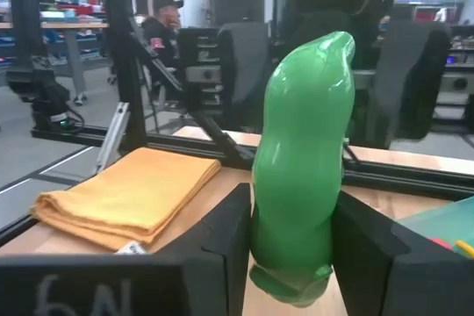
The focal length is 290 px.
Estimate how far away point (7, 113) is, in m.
3.549
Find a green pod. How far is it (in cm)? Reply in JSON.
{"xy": [311, 88], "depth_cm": 7.5}
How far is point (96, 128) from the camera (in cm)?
66.8
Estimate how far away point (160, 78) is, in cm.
52.9
